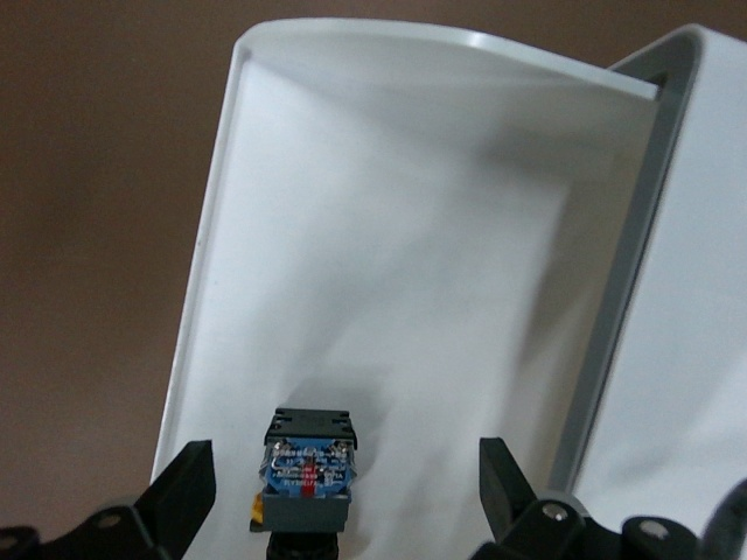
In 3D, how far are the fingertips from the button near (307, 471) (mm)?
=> 21 mm
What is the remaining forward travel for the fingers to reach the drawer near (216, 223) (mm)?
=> 29 mm
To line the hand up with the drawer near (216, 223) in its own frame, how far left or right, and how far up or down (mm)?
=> left 54 mm / up 81 mm
